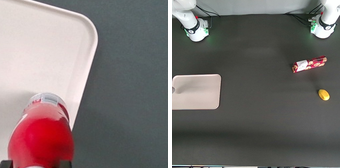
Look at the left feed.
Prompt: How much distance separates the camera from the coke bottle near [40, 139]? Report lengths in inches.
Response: 7.0 in or so.

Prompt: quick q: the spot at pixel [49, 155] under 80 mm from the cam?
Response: no

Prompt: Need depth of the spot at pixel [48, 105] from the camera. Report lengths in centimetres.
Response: It's about 25.3 cm away.

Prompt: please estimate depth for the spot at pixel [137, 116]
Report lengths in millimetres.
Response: Roughly 387 mm from the viewpoint.

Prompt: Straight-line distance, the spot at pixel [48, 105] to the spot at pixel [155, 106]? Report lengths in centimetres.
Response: I'd say 19.4 cm.

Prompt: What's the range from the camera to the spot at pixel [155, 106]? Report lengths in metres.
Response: Somewhere near 0.390 m.

